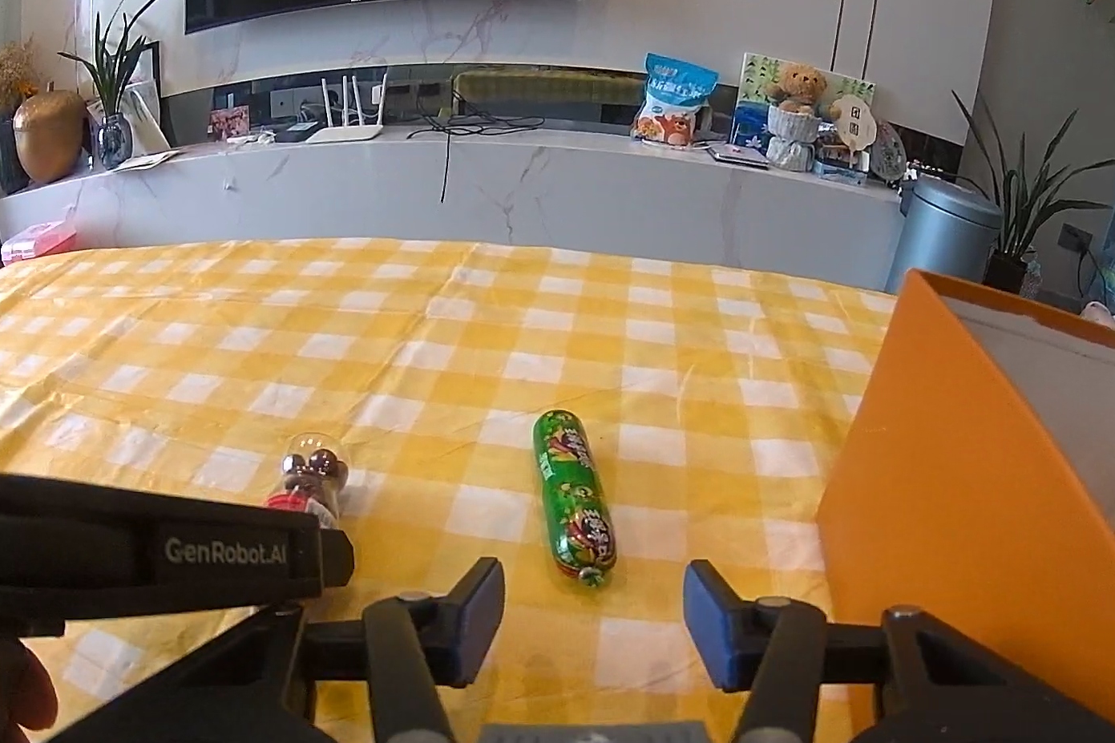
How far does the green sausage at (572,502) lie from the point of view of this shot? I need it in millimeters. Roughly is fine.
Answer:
About 209 mm
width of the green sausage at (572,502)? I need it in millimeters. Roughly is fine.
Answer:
About 22 mm
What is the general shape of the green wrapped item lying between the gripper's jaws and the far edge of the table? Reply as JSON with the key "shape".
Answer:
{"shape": "cylinder"}
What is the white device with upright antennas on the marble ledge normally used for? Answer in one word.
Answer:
Networking
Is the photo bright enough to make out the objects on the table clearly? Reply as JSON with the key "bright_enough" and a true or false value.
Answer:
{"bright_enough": true}
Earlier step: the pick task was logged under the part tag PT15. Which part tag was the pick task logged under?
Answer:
The pick task was logged under part tag PT15.
